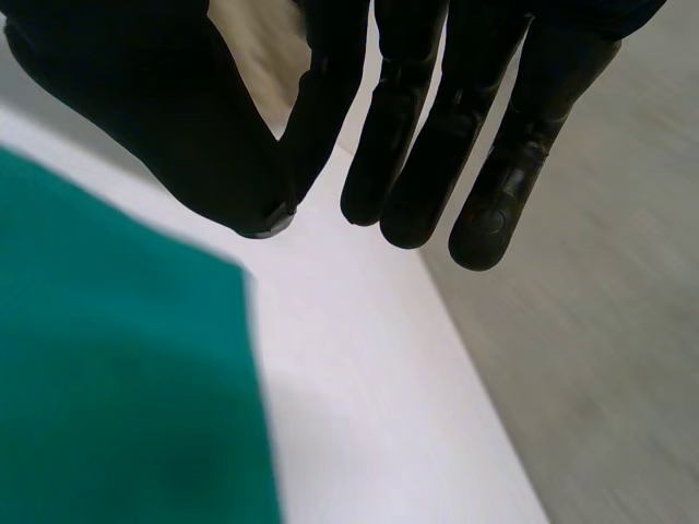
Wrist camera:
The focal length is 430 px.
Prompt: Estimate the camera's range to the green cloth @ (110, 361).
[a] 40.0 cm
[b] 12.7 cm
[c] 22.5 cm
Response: c

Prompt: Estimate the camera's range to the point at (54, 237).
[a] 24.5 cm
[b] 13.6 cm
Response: a

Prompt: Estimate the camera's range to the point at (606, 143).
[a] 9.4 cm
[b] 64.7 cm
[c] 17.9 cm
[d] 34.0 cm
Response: b

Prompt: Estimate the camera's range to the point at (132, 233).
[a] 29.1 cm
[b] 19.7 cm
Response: a

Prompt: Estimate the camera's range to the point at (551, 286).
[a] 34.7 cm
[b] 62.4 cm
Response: b

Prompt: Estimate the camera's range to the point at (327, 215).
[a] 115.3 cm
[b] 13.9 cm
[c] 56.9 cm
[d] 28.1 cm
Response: c

